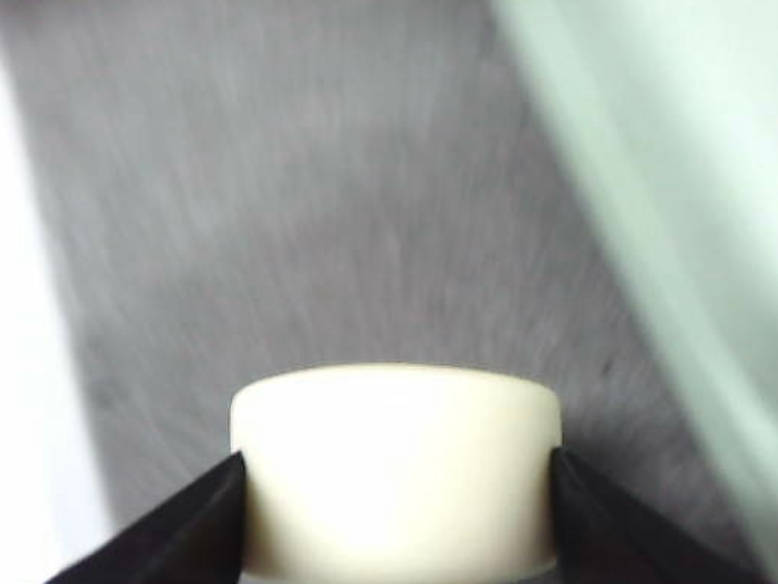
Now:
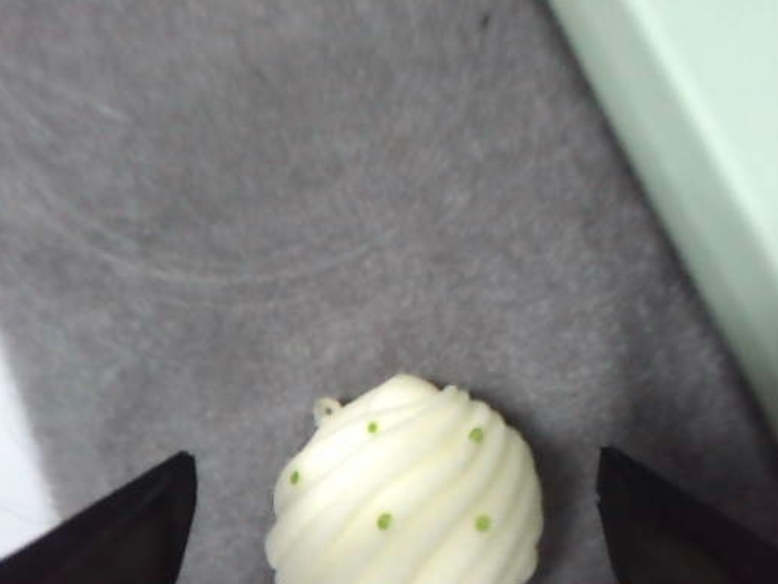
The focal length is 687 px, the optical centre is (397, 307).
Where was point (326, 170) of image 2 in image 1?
hidden
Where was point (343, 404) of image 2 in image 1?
out of view
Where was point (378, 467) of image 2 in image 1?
out of view
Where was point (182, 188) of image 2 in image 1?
hidden
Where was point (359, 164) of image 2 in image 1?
hidden
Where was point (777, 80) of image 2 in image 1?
out of view
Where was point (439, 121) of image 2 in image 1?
hidden
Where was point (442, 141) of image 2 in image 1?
hidden
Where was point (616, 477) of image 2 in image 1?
on the gripper
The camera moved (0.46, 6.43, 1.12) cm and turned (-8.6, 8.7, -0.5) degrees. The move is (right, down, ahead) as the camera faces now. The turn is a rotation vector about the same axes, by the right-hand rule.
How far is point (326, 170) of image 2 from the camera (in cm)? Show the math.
Same point in image 1: hidden, so can't triangulate
Depth by eye ≈ 17.5 cm
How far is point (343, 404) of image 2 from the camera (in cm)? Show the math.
Same point in image 1: out of view, so can't triangulate
Depth by eye ≈ 16.3 cm
